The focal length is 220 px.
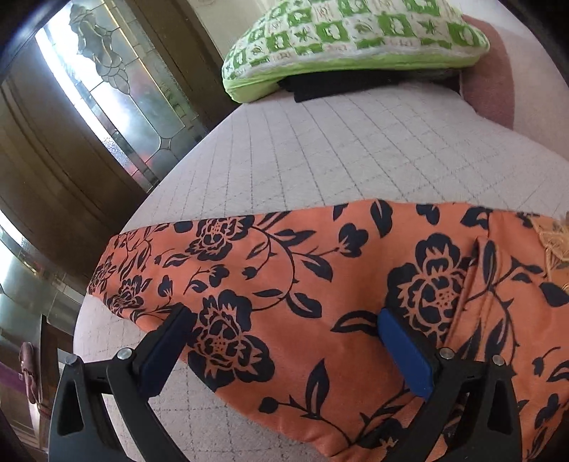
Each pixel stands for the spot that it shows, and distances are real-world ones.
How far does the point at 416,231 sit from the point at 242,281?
0.13 m

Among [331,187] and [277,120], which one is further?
[277,120]

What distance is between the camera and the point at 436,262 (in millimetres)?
111

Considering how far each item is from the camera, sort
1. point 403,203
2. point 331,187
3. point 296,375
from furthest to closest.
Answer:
point 331,187
point 403,203
point 296,375

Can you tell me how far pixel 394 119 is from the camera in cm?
22.6

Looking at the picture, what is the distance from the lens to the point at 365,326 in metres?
0.11

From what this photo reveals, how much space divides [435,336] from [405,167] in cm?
15.7

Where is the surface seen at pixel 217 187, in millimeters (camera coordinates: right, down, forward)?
(-85, -73, 266)

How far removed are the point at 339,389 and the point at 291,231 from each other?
0.12 m

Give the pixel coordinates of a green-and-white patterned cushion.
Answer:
(355, 36)

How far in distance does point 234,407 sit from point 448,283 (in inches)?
5.76

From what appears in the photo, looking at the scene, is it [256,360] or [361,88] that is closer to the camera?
[256,360]

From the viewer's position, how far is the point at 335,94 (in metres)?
0.30

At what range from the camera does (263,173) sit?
0.805 ft

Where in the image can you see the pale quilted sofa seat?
(338, 141)

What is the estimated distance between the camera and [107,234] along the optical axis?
56.8 centimetres

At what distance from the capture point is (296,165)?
233mm

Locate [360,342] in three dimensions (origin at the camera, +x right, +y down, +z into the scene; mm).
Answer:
(41, 53, 104)

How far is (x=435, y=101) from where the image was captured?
226 mm
